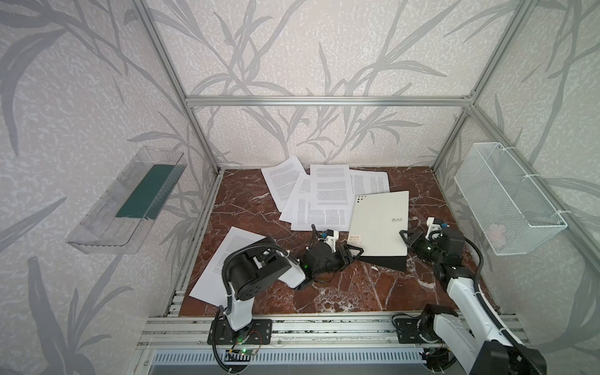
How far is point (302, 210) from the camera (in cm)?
106.9
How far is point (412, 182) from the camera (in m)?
1.18
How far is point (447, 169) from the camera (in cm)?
119.0
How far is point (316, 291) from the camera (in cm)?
84.1
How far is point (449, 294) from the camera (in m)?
0.59
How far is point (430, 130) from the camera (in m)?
1.11
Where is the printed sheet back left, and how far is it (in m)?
(281, 175), 1.215 m
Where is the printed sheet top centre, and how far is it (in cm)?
(329, 185), 116.3 cm
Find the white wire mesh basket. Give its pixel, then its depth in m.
(510, 217), 0.789 m
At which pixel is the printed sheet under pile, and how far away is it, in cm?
(300, 185), 115.9 cm
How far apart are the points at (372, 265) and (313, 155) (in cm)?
62.1
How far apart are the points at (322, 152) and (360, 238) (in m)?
0.50
